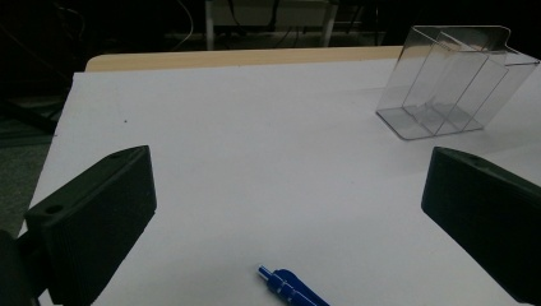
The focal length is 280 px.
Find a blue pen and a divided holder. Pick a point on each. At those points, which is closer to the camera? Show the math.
Blue pen: pixel (285, 283), depth ≈ 17.1 cm
Divided holder: pixel (458, 74), depth ≈ 27.7 cm
Comparison: 17.1 < 27.7
Answer: blue pen
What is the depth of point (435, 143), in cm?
30.8
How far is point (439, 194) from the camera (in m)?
0.093
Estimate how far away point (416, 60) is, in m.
0.286
